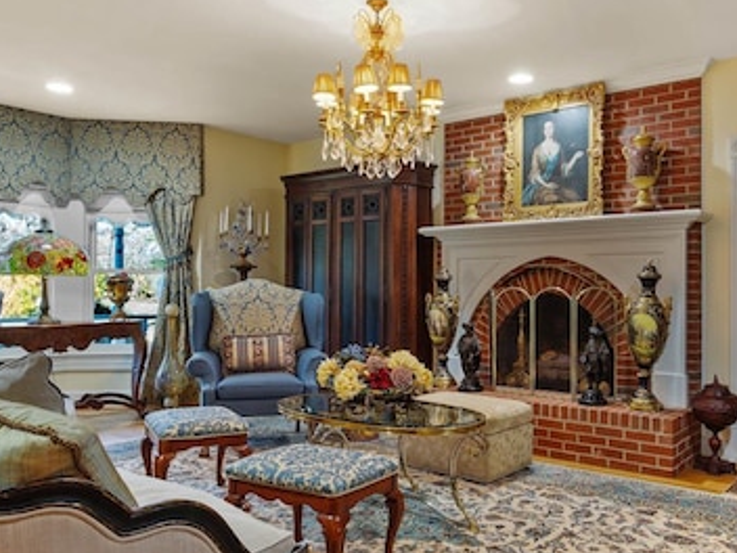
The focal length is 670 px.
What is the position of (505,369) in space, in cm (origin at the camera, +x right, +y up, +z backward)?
(106, -71, -503)

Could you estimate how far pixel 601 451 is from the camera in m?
4.03

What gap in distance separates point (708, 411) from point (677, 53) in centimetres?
215

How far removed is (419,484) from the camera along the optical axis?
3521 millimetres

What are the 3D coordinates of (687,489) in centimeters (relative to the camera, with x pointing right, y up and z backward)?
(173, -115, -348)

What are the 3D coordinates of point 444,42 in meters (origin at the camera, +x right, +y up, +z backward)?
(0.45, 1.34, -3.89)

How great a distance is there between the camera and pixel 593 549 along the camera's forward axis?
105 inches

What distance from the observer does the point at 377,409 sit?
10.4 feet

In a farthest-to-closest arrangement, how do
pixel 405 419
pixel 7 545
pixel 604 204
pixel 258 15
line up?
pixel 604 204, pixel 258 15, pixel 405 419, pixel 7 545

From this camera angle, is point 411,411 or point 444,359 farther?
point 444,359

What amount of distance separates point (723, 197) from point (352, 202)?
9.43 feet

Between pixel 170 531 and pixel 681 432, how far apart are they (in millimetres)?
3563

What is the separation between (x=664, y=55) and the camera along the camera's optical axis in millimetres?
4032

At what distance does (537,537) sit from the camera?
9.18ft

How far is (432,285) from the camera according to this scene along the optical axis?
554 cm

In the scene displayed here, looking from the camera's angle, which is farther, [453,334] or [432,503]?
[453,334]

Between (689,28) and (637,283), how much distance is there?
157 cm

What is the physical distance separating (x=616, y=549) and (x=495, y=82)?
10.4 ft

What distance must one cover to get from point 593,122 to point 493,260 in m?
1.21

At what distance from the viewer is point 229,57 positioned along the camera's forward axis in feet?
14.0

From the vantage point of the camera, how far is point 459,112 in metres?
5.33

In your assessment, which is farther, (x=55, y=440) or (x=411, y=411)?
(x=411, y=411)

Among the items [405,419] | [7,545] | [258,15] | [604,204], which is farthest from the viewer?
[604,204]
